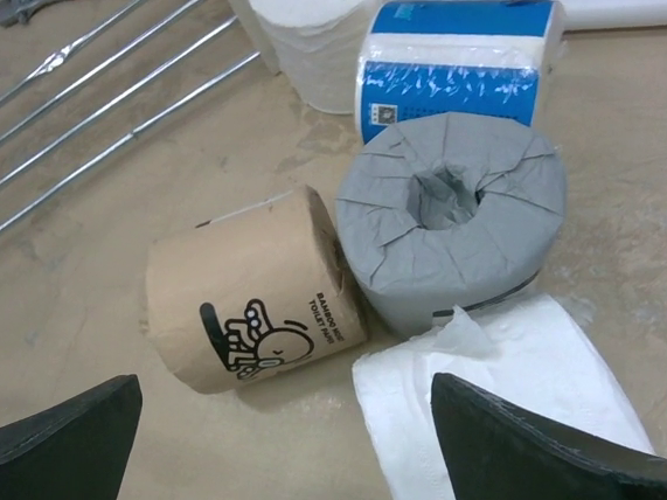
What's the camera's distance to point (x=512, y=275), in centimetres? 23.4
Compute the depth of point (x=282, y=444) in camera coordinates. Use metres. 0.339
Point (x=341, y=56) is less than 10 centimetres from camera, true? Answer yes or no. No
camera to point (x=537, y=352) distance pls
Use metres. 0.221
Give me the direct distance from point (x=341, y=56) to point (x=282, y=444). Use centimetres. 27.3
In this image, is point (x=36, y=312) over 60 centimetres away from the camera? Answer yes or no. No
